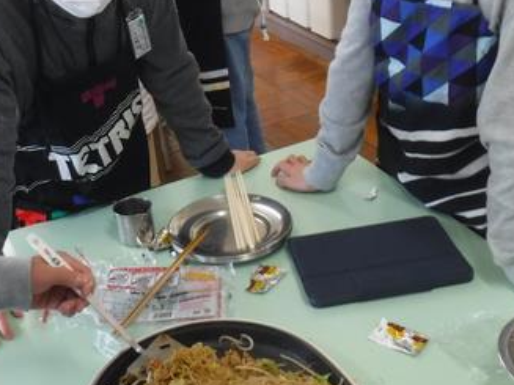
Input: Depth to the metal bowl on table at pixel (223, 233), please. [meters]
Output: 1.65 m
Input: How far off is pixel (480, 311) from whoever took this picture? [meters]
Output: 1.38 m
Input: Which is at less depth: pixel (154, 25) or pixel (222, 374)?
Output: pixel (222, 374)
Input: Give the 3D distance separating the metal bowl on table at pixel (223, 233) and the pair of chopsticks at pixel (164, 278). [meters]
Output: 0.19 m
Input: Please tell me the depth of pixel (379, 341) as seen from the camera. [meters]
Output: 1.35 m
